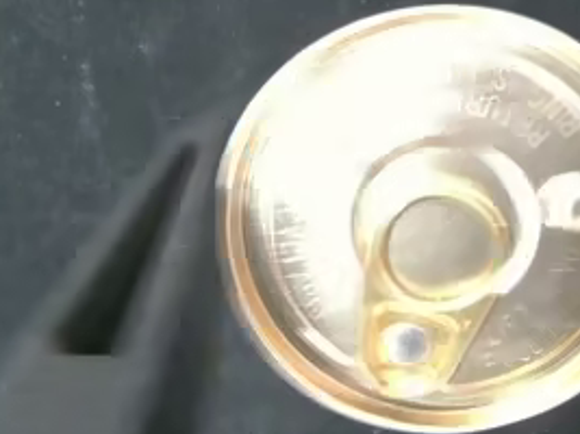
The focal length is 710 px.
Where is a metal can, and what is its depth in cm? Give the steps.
Position in the image: (448, 187)
Edge pixels: (446, 7), (446, 432)
Apparent span = 432 − 7 = 425 px
Physical span ≈ 6.8 cm
Distance from the camera = focal length × physical span ÷ apparent span = 710 × 6.8 ÷ 425 = 11.4 cm
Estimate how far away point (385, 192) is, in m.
0.11
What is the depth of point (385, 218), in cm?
10.8
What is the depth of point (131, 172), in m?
0.14
